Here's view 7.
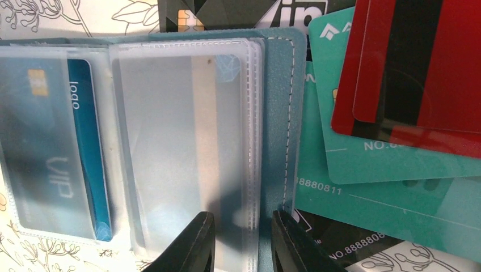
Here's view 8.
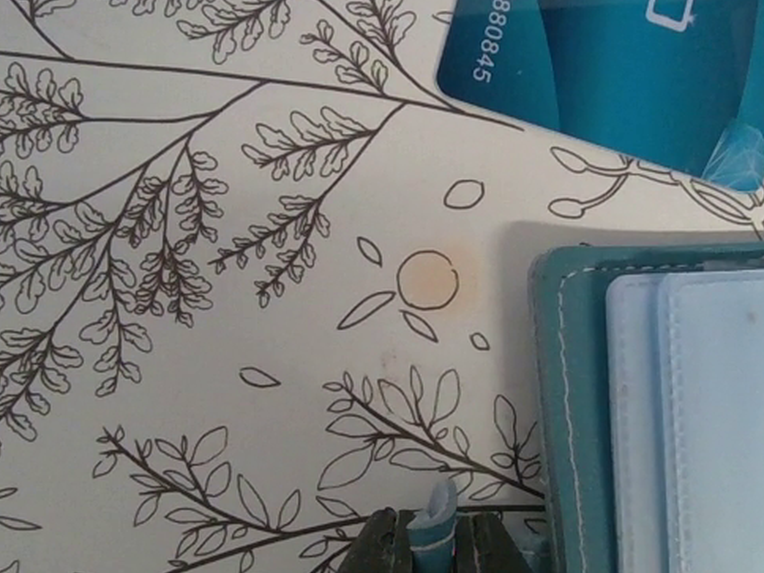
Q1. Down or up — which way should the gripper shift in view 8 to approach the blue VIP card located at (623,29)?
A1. up

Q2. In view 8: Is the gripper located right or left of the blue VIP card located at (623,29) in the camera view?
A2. left

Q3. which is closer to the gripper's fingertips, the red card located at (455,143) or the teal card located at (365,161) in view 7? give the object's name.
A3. teal card

